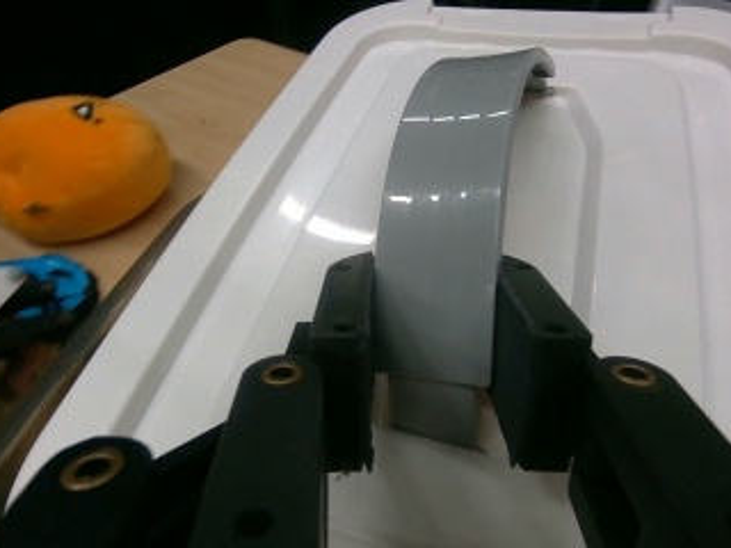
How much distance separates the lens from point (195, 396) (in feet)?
0.343

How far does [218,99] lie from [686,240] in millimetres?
570

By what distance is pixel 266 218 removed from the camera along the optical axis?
15.1 centimetres

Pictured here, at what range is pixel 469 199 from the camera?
9.2 centimetres

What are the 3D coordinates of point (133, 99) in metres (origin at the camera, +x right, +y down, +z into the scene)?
(-0.277, -0.209, 0.597)

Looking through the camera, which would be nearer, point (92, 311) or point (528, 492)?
point (528, 492)

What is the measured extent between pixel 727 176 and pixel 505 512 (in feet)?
0.388

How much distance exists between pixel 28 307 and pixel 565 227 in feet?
0.986

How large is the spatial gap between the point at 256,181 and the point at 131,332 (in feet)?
0.204

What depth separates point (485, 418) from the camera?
0.306 ft

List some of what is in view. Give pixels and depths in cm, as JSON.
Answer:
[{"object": "grey handle", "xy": [455, 195], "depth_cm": 9.3}, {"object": "lid", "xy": [670, 229], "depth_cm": 12.6}]

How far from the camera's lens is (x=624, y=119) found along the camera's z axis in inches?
6.49

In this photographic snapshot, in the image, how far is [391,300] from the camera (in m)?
0.095

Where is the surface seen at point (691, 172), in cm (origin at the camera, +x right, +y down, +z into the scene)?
(9.6, -3.0, 14.2)

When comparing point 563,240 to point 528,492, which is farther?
point 563,240

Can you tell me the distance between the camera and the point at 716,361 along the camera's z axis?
97mm

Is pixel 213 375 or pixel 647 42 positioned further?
pixel 647 42

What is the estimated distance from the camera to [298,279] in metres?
0.127
